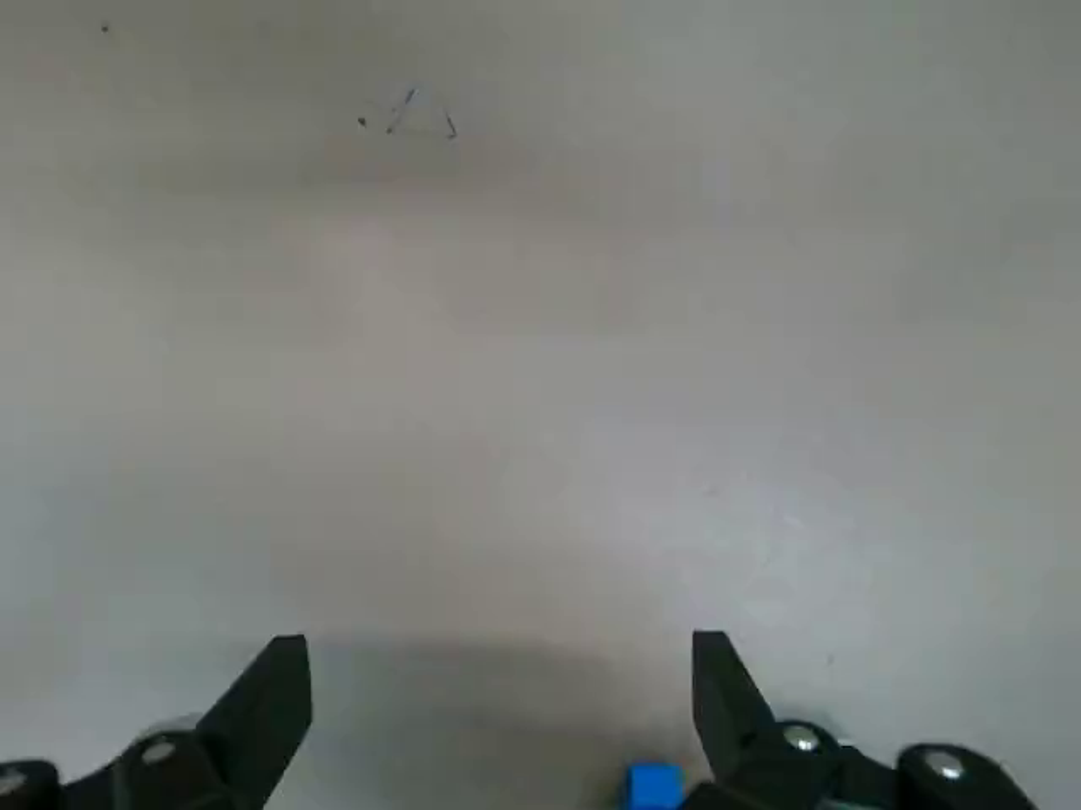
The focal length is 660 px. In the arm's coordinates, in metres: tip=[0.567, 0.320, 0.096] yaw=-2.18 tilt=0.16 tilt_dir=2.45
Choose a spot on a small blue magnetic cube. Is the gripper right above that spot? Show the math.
Small blue magnetic cube: pixel (654, 783)
Where the gripper would land: (523, 491)
Gap right in the picture ≈ 0.052 m
Gap up in the picture ≈ -0.128 m
Picture right, in the arm's axes = (cos(yaw), sin(yaw)) = (cos(-2.18), sin(-2.18)) = (-0.572, -0.820)
Picture up, in the arm's axes = (-sin(yaw), cos(yaw)) = (0.820, -0.572)
Move = gap right × picture right + gap up × picture up = 0.052 × (-0.572, -0.820) + (-0.128) × (0.820, -0.572) = (-0.135, 0.031) m
New position = tip + move = (0.567, 0.320) + (-0.135, 0.031) = (0.432, 0.351) m
Distance to move = √((-0.135)² + 0.031²) = 0.139 m
Lined up (within 0.02 m)? 0.139 ≥ 0.02, so no
